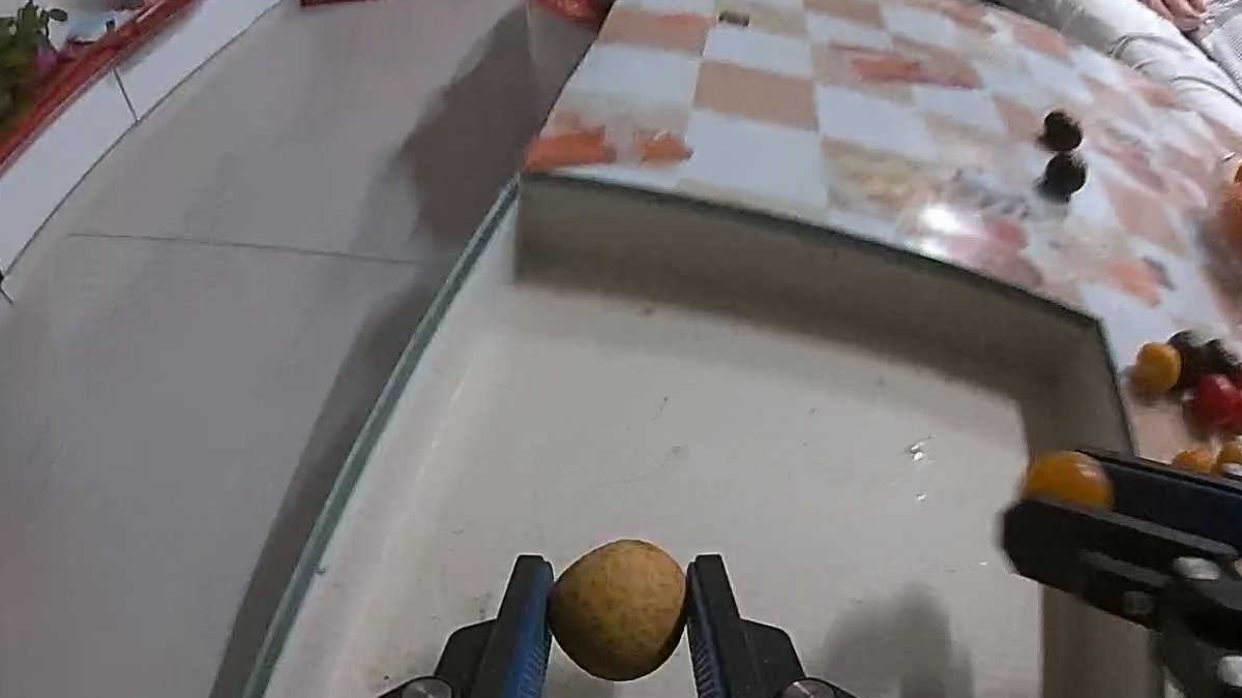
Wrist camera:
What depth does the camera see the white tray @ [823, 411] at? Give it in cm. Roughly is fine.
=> 19
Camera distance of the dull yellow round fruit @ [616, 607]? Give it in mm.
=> 104
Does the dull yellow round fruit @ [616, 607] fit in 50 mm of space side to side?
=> Yes
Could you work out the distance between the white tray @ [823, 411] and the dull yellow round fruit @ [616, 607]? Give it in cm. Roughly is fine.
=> 11
